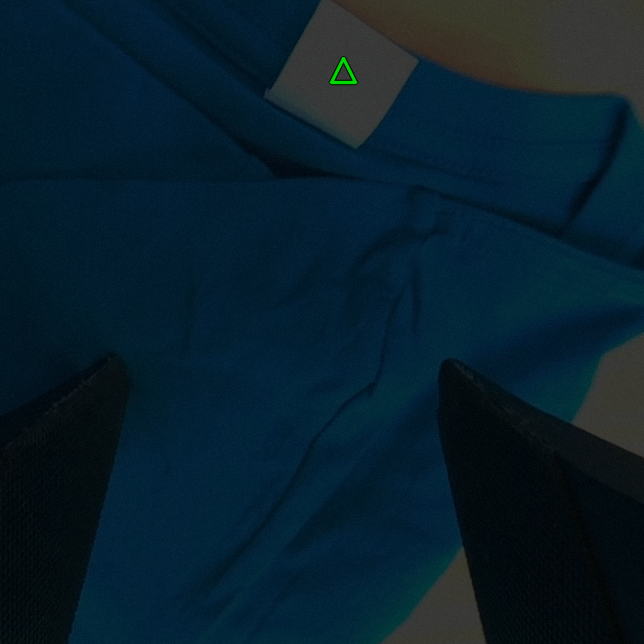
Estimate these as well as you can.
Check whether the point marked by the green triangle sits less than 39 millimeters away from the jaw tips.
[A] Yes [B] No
B
